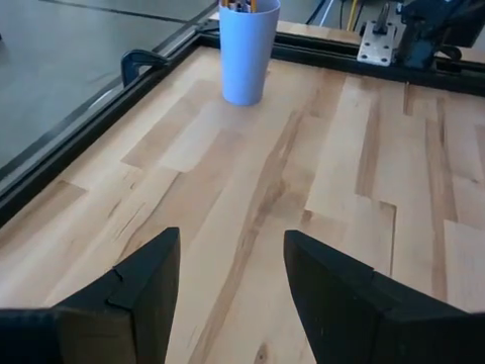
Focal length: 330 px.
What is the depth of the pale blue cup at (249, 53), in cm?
42.4
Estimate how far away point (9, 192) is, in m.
0.341
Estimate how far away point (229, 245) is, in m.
0.311
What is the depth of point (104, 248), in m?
0.311
